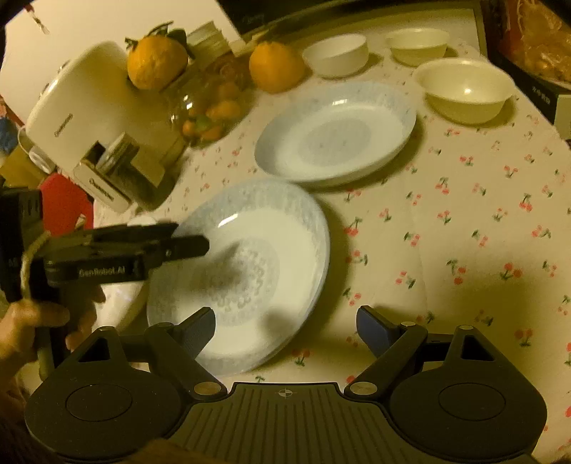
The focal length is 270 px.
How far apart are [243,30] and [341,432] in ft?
1.620

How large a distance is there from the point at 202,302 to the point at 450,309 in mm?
188

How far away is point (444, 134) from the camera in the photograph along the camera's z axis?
204mm

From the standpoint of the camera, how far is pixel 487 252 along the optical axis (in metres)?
0.139

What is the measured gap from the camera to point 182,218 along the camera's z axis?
310 millimetres

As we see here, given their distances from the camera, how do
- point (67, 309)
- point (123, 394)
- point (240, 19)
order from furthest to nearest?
point (240, 19) → point (67, 309) → point (123, 394)

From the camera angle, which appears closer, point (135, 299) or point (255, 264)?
point (255, 264)

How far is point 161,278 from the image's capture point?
0.232m

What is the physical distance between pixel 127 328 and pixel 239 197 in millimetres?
190

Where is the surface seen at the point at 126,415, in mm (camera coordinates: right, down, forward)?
(-34, 36, 40)

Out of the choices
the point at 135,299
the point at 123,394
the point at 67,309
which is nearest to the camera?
the point at 123,394

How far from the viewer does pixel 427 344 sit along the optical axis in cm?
7.9

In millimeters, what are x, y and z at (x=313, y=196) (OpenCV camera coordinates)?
(24, -45, 233)

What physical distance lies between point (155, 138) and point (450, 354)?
452 millimetres

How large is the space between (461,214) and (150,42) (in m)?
0.421

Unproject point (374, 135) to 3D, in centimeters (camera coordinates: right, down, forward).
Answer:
(8.5, -10.8, 23.2)

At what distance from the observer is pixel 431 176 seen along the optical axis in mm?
188

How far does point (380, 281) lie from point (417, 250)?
0.033 meters

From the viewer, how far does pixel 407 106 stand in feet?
0.678

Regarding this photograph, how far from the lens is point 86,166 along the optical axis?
28.9cm

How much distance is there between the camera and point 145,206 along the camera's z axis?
35.8cm

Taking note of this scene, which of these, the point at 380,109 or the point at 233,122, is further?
the point at 233,122
